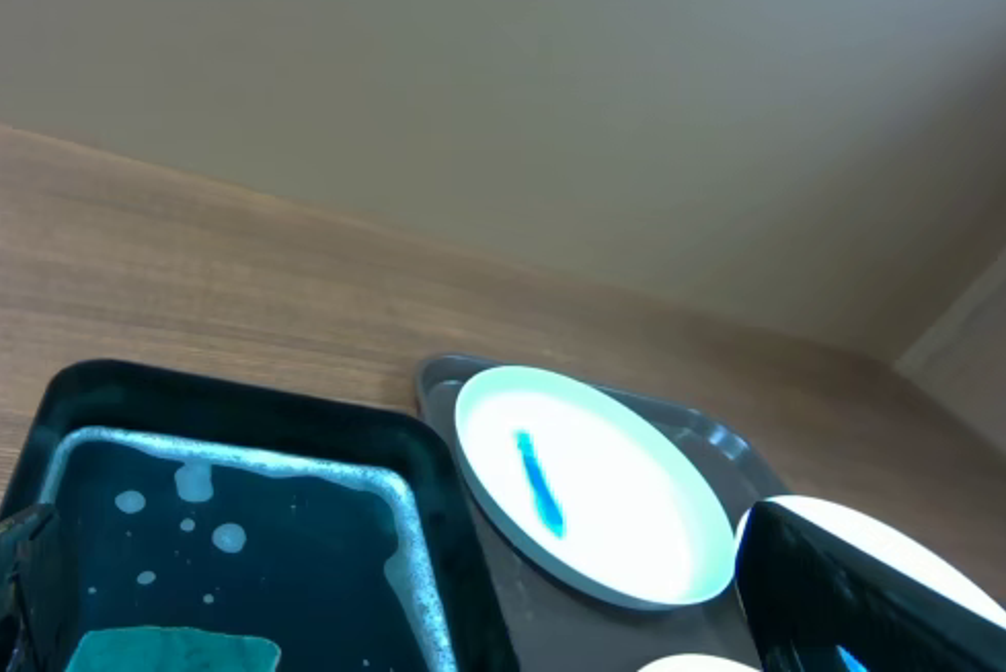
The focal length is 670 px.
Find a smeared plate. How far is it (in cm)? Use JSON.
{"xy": [641, 551], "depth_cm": 38.9}
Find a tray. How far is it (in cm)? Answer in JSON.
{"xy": [354, 580], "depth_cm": 29.4}
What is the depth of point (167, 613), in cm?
25.0
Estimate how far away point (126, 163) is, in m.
0.555
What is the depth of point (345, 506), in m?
0.327
